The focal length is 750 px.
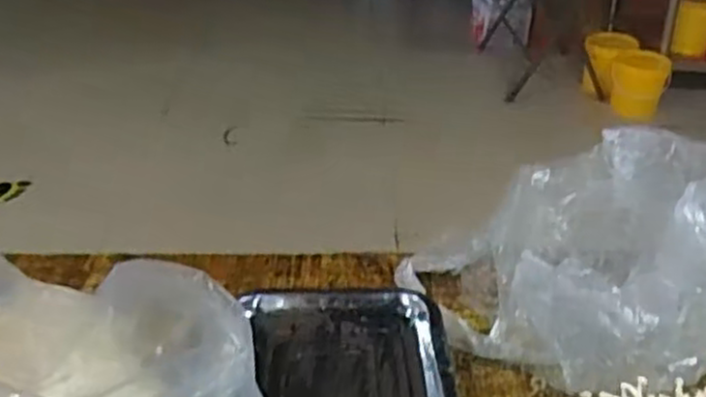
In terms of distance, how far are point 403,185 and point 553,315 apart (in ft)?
5.936

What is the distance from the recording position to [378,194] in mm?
2420

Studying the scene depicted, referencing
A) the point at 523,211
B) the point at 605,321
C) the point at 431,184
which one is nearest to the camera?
the point at 605,321

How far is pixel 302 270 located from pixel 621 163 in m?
0.361

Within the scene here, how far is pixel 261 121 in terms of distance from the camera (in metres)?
2.635

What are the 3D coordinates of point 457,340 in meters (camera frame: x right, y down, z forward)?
(0.092, 0.122, 0.639)

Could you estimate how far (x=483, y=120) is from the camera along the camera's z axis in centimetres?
263.4

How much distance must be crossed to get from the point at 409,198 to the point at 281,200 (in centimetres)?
40.3

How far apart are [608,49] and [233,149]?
4.432 ft

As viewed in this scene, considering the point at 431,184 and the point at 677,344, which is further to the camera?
the point at 431,184

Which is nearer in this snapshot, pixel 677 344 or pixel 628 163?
pixel 677 344

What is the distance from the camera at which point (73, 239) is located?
212.5 cm

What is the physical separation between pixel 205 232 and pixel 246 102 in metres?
0.670

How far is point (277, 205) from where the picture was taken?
7.687 ft

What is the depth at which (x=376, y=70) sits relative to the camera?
2943 mm

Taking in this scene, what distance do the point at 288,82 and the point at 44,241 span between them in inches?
42.83

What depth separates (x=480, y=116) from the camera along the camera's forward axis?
2651 mm

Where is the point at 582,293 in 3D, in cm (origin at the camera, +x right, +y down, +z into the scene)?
(19.3, 7.9, 61.0)

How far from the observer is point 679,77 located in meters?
2.670

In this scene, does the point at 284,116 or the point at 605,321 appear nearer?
the point at 605,321

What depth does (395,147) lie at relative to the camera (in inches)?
101.33

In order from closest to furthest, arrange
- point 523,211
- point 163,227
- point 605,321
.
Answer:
point 605,321
point 523,211
point 163,227

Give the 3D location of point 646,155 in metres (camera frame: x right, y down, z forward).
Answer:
(0.302, -0.045, 0.741)
